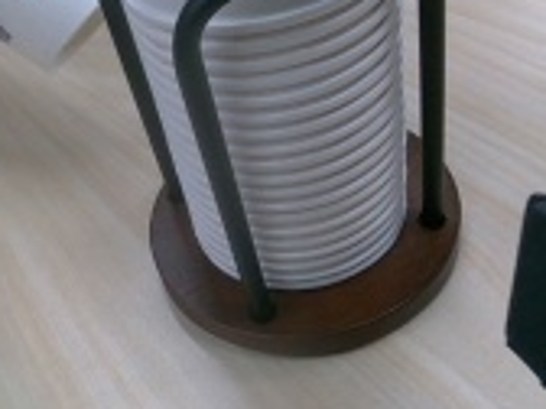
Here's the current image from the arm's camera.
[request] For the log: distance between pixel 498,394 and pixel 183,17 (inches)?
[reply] Approx. 5.5 inches.
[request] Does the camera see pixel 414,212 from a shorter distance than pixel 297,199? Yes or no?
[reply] No.
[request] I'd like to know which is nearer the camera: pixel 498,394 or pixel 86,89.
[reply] Pixel 498,394.
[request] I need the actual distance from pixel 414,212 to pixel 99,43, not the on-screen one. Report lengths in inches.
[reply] Approx. 8.2 inches.
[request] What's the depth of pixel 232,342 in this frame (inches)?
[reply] Approx. 8.9 inches.
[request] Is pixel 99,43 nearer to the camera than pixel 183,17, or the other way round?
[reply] Pixel 183,17.
